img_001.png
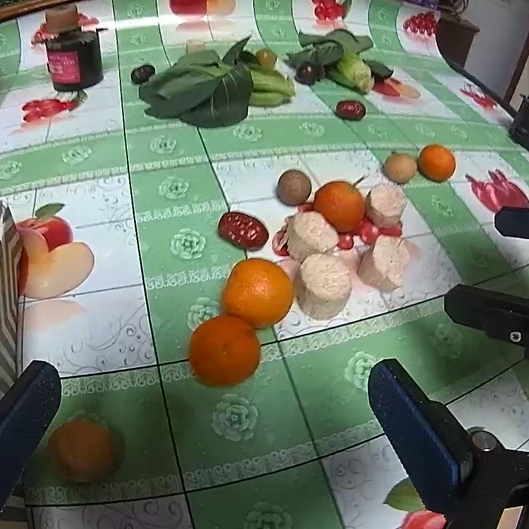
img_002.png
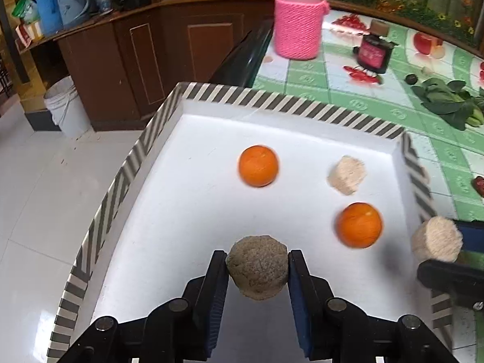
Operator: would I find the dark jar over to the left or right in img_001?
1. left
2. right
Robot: 1. left
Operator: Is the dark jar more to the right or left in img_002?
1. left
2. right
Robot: 2. right
